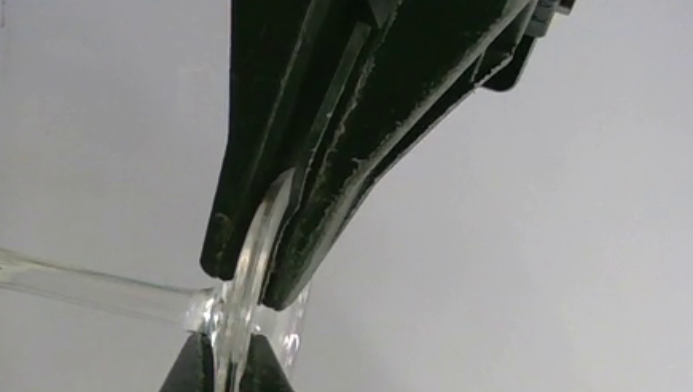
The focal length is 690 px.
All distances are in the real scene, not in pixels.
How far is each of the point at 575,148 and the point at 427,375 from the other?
0.296 metres

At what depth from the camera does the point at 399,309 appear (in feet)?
2.511

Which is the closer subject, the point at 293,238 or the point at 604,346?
the point at 293,238

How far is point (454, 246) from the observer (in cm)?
78.3

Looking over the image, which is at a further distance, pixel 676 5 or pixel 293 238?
pixel 676 5

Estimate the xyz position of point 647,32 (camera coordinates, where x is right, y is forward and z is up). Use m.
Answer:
(0.325, 0.838, 0.177)

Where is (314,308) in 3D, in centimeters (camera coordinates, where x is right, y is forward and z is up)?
(-3.7, 76.2, -12.5)

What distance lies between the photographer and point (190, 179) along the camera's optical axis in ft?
2.569

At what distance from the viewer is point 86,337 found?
740mm

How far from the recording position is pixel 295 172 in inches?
5.26

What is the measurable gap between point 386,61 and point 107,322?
69.6 cm

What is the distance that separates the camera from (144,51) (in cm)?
81.5

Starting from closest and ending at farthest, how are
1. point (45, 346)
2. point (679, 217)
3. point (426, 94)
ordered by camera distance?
point (426, 94), point (45, 346), point (679, 217)

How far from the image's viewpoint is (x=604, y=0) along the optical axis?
84.6cm

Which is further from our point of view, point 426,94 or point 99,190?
point 99,190

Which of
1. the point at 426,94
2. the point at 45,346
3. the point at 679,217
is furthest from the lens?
the point at 679,217

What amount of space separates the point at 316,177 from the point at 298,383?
25.53 inches

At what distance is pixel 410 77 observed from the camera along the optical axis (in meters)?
0.127

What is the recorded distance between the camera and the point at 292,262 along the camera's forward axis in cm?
13.5

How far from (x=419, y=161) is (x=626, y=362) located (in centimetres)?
30.2

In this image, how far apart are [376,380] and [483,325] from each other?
0.128m

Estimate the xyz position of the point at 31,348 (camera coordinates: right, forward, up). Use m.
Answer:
(-0.361, 0.734, -0.173)

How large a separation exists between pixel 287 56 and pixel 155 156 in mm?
690
